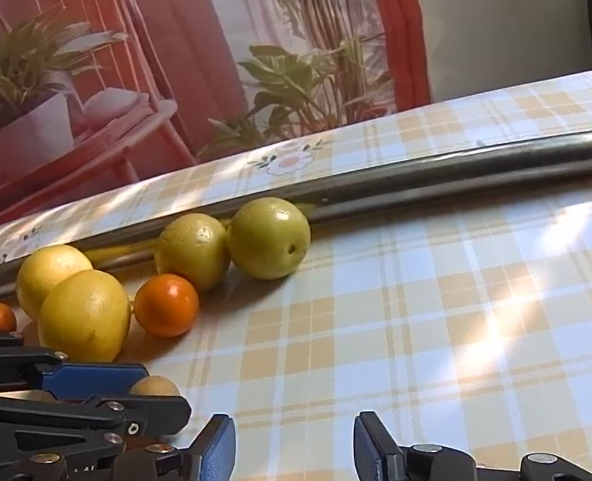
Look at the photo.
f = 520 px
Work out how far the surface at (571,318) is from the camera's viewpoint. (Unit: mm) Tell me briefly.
The surface at (571,318) is at a depth of 222 millimetres.
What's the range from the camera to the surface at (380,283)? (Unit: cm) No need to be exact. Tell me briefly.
Along the camera's viewing axis, the surface at (380,283) is 28 centimetres out.
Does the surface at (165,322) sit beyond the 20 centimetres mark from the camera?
Yes.
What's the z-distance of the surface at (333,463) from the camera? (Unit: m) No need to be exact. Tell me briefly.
Looking through the camera, the surface at (333,463) is about 0.20 metres away.
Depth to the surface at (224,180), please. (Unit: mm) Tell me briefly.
The depth of the surface at (224,180) is 430 millimetres.
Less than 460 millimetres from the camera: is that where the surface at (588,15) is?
No.
